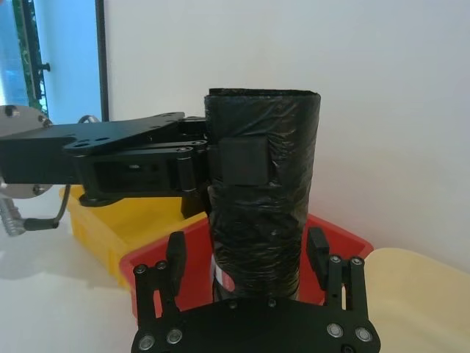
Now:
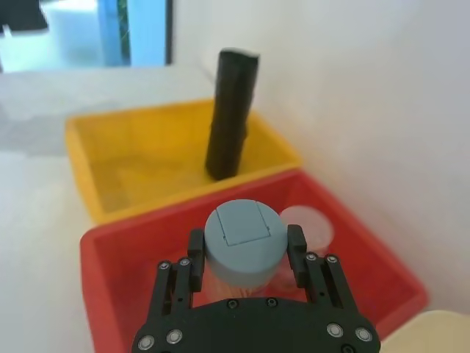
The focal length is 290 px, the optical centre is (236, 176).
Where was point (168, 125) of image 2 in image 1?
hidden
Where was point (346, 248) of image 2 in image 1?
hidden
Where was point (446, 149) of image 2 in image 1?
[352, 154]
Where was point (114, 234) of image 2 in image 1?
[145, 258]
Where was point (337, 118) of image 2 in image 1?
hidden
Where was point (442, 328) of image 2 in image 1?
[388, 262]
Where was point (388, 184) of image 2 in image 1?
[324, 189]
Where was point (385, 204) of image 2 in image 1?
[327, 203]
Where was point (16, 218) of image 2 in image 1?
[23, 287]
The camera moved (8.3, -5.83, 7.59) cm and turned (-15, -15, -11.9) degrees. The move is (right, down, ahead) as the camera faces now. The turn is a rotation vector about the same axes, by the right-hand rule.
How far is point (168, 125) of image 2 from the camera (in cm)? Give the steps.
Match in image 1: hidden, so can't triangulate
Estimated depth ≈ 41.5 cm
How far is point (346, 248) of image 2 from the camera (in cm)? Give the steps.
Match in image 1: hidden, so can't triangulate
Estimated depth ≈ 29.2 cm
